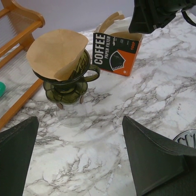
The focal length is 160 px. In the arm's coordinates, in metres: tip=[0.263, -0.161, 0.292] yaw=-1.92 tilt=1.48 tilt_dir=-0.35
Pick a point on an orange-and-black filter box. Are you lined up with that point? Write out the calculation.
Orange-and-black filter box: at (117, 53)
Going straight down, the gripper lands at: (83, 175)
Error right in the picture: about 0.099 m
Error up in the picture: about 0.324 m
Picture right, in the arm's axes = (cos(yaw), sin(yaw)) = (cos(-1.92), sin(-1.92)) = (-0.342, -0.940)
Picture up, in the arm's axes = (-sin(yaw), cos(yaw)) = (0.940, -0.342)
Move = error right * picture right + error up * picture up = 0.099 * (-0.342, -0.940) + 0.324 * (0.940, -0.342) = (0.271, -0.204) m
Goal = tip + move = (0.263, -0.161) + (0.271, -0.204) = (0.534, -0.365) m
Length of the move = sqrt(0.271^2 + (-0.204)^2) = 0.339 m
Lined up (within 0.02 m)? 0.339 >= 0.02, so no
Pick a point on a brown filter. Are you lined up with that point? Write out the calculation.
Brown filter: at (55, 50)
Going straight down, the gripper lands at: (83, 175)
Error right in the picture: about -0.048 m
Error up in the picture: about 0.164 m
Picture right, in the arm's axes = (cos(yaw), sin(yaw)) = (cos(-1.92), sin(-1.92)) = (-0.342, -0.940)
Picture up, in the arm's axes = (-sin(yaw), cos(yaw)) = (0.940, -0.342)
Move = error right * picture right + error up * picture up = -0.048 * (-0.342, -0.940) + 0.164 * (0.940, -0.342) = (0.171, -0.011) m
Goal = tip + move = (0.263, -0.161) + (0.171, -0.011) = (0.434, -0.172) m
Length of the move = sqrt(0.171^2 + (-0.011)^2) = 0.171 m
Lined up (within 0.02 m)? 0.171 >= 0.02, so no
